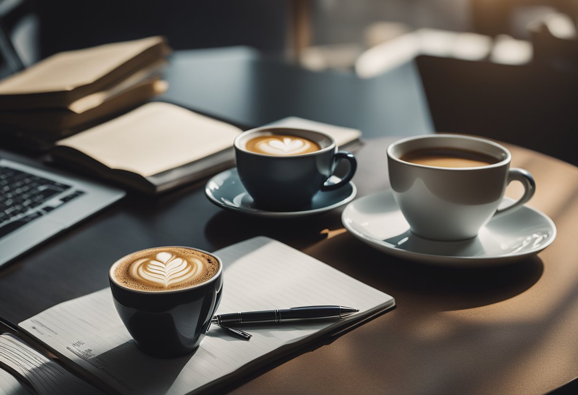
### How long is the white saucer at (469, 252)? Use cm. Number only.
16.0

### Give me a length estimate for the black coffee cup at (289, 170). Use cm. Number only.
9.8

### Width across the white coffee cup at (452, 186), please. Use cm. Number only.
7.9

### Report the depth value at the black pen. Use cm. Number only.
60.5

